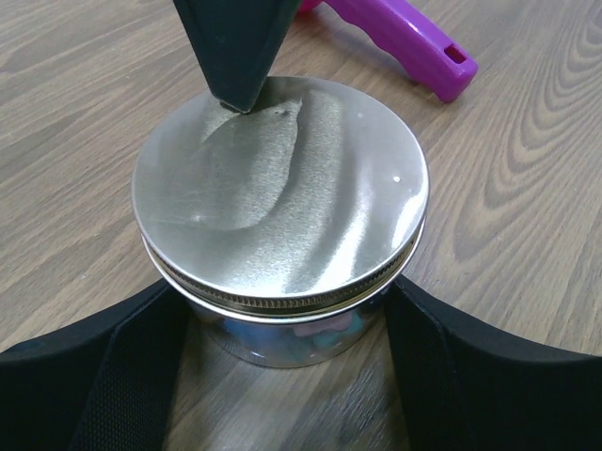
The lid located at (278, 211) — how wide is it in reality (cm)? 7.6
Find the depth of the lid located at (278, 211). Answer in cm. 9.2
